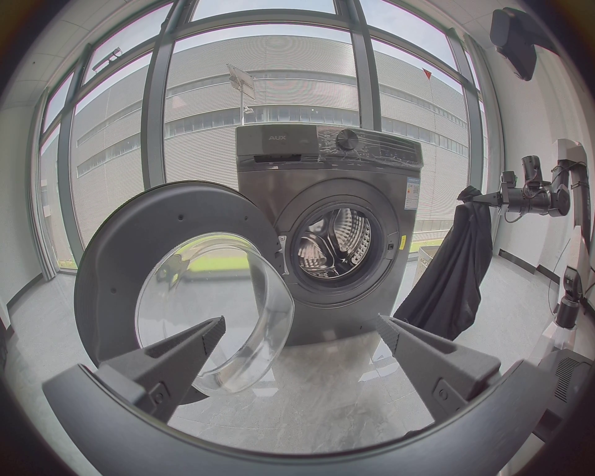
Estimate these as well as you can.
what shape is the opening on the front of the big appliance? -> round
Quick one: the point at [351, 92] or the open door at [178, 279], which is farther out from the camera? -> the point at [351, 92]
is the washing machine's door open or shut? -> wide open
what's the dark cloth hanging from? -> it's hanging from the gripper of a black robot arm on the right.
